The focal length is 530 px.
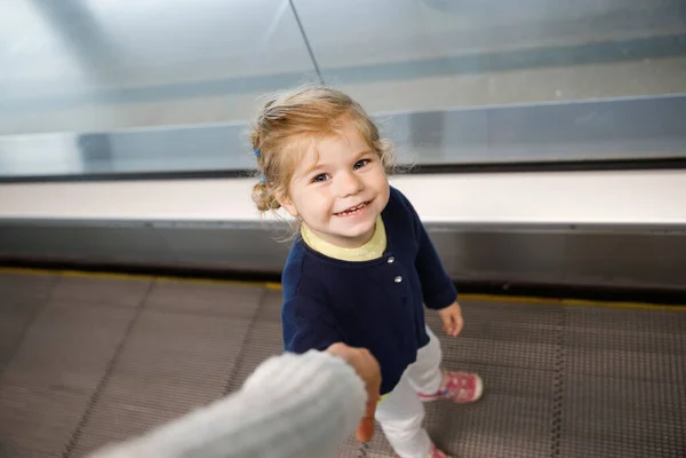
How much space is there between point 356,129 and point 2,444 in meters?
1.71

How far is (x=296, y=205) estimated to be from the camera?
0.86 meters

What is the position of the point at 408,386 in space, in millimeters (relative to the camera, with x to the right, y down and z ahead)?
(145, 347, 1175)

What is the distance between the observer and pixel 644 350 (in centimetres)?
149

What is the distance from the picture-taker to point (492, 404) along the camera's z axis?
148cm

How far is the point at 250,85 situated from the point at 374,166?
3.98 ft

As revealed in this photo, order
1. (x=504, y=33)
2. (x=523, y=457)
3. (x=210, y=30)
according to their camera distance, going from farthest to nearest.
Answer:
1. (x=210, y=30)
2. (x=504, y=33)
3. (x=523, y=457)

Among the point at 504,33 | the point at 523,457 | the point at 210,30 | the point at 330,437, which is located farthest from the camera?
the point at 210,30

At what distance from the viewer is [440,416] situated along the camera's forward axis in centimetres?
149

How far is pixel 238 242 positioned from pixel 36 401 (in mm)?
902

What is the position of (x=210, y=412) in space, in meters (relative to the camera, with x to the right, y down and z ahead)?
(-0.09, 0.13, 0.38)

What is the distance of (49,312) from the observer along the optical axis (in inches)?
85.7

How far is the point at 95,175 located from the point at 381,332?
1.52 meters

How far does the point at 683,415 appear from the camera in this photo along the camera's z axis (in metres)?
1.35

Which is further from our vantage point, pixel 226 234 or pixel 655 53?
pixel 226 234

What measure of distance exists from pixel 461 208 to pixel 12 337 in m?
1.83

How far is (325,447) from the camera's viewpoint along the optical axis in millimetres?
432

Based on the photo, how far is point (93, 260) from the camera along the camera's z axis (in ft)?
7.37

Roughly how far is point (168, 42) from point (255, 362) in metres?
1.24

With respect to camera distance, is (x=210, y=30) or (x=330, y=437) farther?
(x=210, y=30)

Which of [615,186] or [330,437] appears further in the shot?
[615,186]

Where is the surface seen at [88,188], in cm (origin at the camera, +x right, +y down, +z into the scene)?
(-96, -15, 200)

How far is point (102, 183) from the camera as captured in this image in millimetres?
1992
